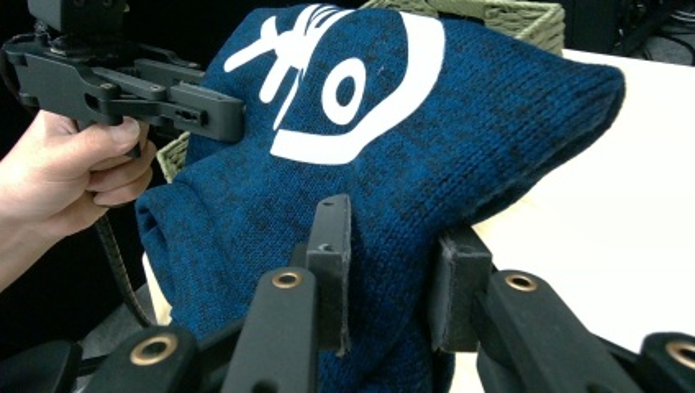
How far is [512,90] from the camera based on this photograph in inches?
3.14

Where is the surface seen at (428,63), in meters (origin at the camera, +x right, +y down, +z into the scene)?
(0.022, -0.037, 0.096)

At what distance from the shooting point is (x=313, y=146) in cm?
13.4

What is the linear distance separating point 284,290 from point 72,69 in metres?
0.193

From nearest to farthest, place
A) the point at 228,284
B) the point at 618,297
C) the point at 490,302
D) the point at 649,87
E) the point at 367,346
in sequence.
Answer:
1. the point at 490,302
2. the point at 367,346
3. the point at 228,284
4. the point at 618,297
5. the point at 649,87

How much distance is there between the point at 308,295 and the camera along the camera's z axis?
65 mm

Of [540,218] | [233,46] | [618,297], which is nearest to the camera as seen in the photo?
[233,46]

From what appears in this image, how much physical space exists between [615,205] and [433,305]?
29.3 cm

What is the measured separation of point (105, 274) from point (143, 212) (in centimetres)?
111.1

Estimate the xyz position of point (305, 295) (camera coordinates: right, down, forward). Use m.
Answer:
(-0.007, 0.018, 0.065)

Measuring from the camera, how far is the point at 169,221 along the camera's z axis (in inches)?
6.77

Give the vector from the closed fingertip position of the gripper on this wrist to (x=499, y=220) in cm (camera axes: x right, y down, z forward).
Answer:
(13.3, 1.3, 21.8)

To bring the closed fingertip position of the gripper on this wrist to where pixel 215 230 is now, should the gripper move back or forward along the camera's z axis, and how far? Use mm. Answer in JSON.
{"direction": "forward", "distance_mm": 48}

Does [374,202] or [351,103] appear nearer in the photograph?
[374,202]

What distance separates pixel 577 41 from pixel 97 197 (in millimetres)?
1430

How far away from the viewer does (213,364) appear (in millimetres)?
64

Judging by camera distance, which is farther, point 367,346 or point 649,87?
point 649,87

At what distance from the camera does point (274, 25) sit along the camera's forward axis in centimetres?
18.6

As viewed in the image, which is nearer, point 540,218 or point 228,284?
point 228,284

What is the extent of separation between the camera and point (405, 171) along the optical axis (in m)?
0.090

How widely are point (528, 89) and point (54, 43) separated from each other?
0.795 ft

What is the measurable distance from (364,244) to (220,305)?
77 mm

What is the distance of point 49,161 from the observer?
206mm

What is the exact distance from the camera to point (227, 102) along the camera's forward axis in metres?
0.181

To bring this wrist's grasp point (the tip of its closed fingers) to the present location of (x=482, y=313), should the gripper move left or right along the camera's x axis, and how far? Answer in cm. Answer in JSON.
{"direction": "right", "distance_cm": 1.9}

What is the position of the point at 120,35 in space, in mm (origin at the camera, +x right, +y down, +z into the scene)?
(-152, -110, 238)

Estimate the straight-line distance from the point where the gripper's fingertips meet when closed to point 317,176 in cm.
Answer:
2.8
